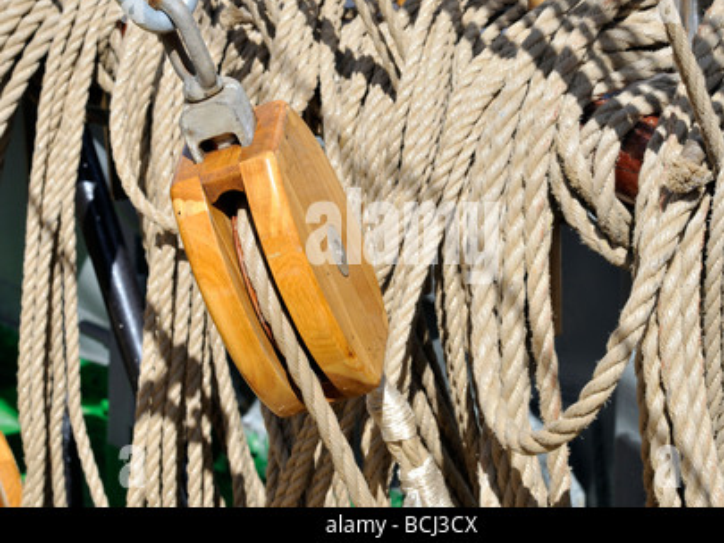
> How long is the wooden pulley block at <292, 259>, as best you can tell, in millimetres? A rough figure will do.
186 millimeters
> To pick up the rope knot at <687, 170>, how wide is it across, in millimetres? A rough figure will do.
37 millimeters
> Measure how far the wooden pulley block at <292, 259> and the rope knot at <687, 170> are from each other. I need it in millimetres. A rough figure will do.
292 millimeters
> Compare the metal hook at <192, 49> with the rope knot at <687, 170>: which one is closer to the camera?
the metal hook
